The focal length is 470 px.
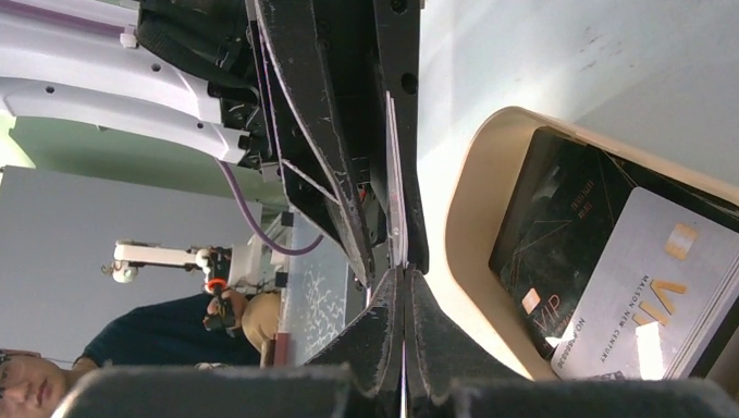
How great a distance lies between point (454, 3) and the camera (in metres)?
0.418

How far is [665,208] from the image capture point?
0.509 ft

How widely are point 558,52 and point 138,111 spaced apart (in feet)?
1.094

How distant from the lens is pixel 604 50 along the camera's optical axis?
0.236m

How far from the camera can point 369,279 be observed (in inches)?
7.64

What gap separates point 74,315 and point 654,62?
2049mm

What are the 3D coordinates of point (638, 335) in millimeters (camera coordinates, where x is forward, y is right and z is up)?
(158, 96, -45)

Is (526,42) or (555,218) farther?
(526,42)

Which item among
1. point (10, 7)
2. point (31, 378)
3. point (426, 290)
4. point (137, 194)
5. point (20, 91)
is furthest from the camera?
point (137, 194)

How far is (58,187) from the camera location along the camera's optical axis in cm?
197.7

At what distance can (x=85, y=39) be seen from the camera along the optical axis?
33.9 cm

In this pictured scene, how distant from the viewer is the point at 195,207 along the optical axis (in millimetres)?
2176

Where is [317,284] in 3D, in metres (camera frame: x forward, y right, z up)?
(0.717, -0.077, -0.115)

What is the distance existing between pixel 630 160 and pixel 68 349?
2.023 meters

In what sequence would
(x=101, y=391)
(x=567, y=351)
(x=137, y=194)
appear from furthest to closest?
(x=137, y=194), (x=567, y=351), (x=101, y=391)

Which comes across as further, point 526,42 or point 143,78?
point 143,78

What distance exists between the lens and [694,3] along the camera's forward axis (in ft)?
0.624

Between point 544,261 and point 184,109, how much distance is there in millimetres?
283

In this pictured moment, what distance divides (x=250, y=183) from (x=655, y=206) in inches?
86.58

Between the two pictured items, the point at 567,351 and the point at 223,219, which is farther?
the point at 223,219

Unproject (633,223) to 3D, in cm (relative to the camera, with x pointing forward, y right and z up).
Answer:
(16.7, 9.9, -0.5)

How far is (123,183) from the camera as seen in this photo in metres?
2.090

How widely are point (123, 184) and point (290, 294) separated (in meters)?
1.507
